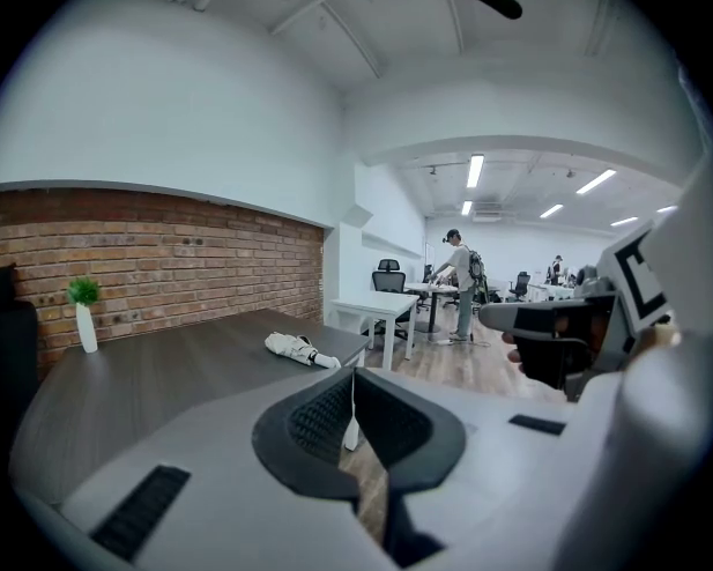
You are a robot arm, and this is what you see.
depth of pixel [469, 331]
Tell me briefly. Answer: I'd say 2.63m.
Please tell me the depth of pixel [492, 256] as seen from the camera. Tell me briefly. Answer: 5.06m from the camera.
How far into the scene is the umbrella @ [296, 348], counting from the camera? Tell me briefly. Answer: About 0.54m from the camera.
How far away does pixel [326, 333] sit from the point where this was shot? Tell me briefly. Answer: It's 0.81m away.
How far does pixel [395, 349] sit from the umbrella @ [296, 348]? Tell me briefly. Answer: Somewhere around 1.96m.
